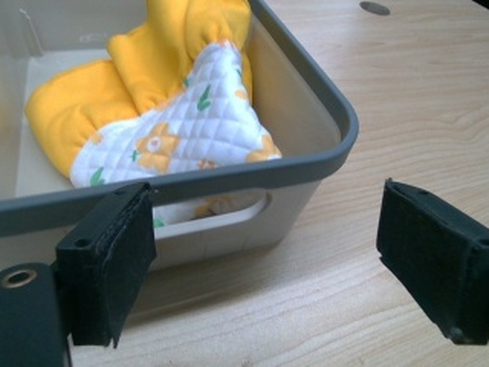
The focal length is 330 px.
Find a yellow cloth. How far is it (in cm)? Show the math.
Position in the image: (104, 92)
Edge pixels: (29, 121), (248, 28)
Span in the image = √((248 - 29)² + (121 - 28)²) = 238 px
Real span ≈ 16.2 cm
Distance from the camera = focal length · real span / span in the image = 330 · 16.2 / 238 = 22.5 cm
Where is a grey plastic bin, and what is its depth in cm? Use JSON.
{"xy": [3, 42], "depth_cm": 24.7}
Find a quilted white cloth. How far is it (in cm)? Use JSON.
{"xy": [202, 133], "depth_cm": 17.0}
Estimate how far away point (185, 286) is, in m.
0.191
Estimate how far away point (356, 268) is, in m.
0.214
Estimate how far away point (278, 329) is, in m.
0.183
